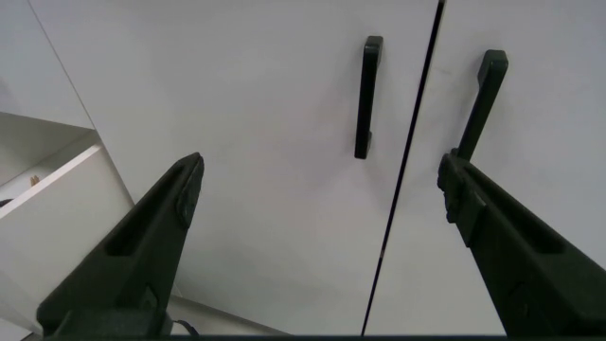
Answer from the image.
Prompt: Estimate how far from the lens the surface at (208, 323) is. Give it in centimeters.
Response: 62.1 cm.

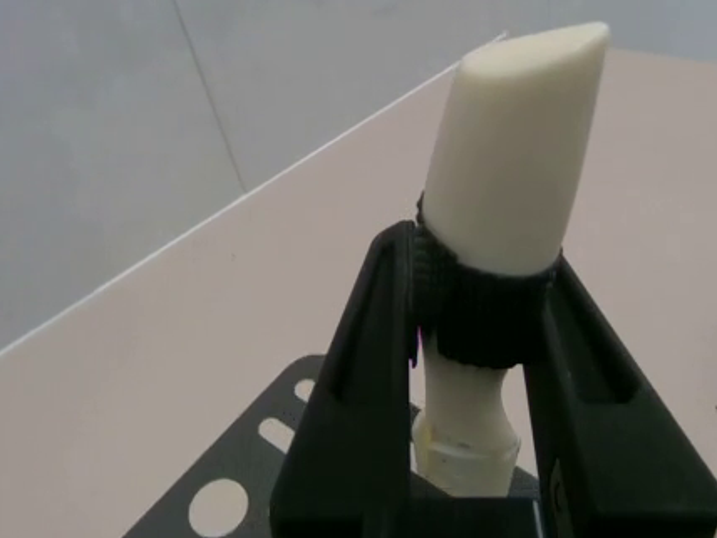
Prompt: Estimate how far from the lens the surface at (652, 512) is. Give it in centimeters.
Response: 5.8 cm.

